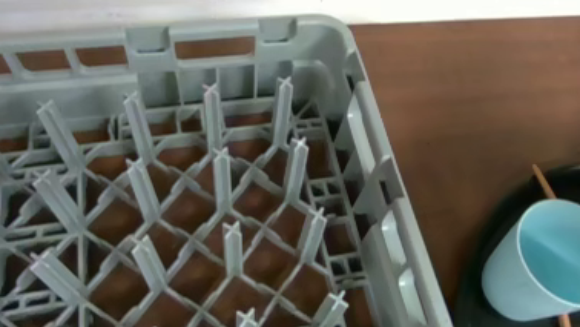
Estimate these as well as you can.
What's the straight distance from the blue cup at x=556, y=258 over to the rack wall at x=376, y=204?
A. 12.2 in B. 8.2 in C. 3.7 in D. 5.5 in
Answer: D
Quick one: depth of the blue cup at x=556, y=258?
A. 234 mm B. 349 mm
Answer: B
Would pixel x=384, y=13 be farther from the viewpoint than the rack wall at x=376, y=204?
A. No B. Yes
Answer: B
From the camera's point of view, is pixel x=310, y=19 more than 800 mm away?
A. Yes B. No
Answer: B
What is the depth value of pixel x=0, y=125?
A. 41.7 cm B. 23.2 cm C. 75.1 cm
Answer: A
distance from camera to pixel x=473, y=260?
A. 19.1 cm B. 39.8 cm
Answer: B
